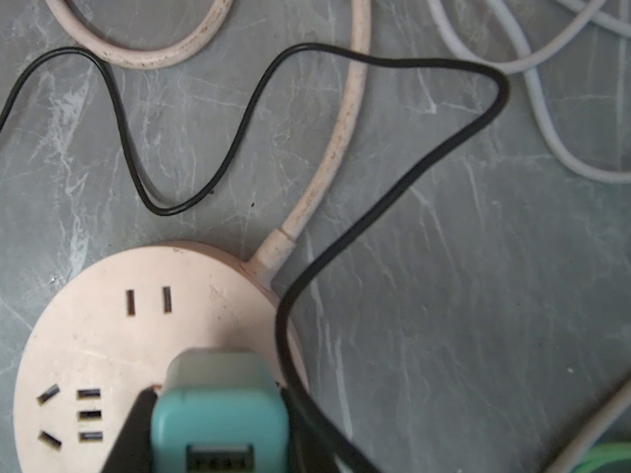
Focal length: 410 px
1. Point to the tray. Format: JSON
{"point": null}
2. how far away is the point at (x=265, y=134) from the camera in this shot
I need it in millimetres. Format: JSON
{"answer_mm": 164}
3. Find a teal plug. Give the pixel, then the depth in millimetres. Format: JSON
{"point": [217, 429], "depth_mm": 78}
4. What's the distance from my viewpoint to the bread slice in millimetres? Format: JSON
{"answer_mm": null}
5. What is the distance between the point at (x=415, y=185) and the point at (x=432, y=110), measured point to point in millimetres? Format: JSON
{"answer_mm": 29}
